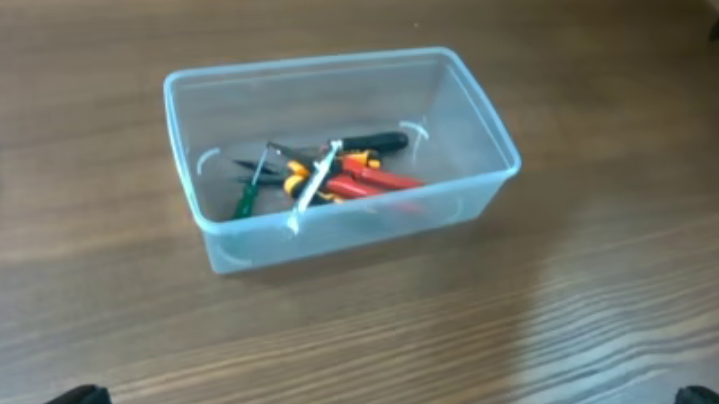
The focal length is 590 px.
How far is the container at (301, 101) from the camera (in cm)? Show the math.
Real span ~ 19.4 cm
Edges: (326, 58), (365, 243)
Apparent span = sqrt((365 - 326)**2 + (243 - 58)**2) = 189 px
Distance from the camera = focal length * real span / apparent span = 590 * 19.4 / 189 = 60.6 cm
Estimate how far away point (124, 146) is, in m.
0.60
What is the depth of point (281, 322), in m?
0.52
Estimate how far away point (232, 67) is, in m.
0.56
